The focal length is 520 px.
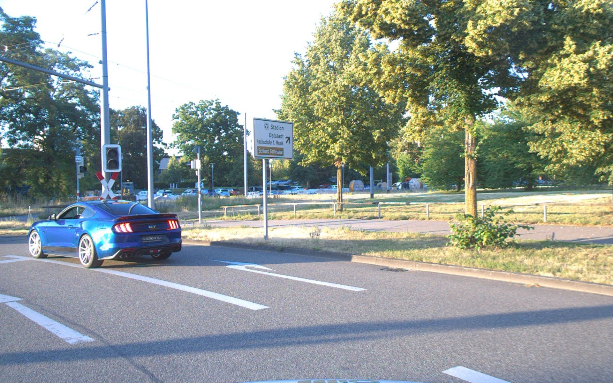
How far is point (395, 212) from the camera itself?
24063mm

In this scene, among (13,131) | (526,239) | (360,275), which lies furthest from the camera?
(13,131)

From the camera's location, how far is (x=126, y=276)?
9.44 m

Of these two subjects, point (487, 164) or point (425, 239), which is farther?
point (487, 164)

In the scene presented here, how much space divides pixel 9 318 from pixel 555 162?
60.2 ft

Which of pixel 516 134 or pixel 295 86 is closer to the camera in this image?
pixel 295 86

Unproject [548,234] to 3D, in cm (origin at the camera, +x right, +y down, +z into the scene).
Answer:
(645, 121, 1407)

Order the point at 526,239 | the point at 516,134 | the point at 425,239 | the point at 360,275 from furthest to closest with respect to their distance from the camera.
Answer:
1. the point at 516,134
2. the point at 425,239
3. the point at 526,239
4. the point at 360,275

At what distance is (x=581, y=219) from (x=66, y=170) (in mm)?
38901

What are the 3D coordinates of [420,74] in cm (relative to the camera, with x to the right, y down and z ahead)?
(253, -251, 1192)

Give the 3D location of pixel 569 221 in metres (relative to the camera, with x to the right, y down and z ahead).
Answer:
(8.32, 1.01, 16.64)

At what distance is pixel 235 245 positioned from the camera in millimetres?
14350

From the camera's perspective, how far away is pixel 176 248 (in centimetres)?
1071

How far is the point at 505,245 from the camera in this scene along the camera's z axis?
1183cm

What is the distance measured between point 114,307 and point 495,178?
1885 inches

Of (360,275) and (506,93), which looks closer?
(360,275)

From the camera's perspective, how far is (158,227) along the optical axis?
10370 mm

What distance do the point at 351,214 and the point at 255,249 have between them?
990 centimetres

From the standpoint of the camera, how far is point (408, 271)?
9.63 metres

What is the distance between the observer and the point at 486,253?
10937 mm

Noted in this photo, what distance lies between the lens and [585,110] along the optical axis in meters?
11.7

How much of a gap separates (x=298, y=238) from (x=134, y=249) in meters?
5.94

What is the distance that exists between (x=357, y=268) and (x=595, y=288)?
415 centimetres
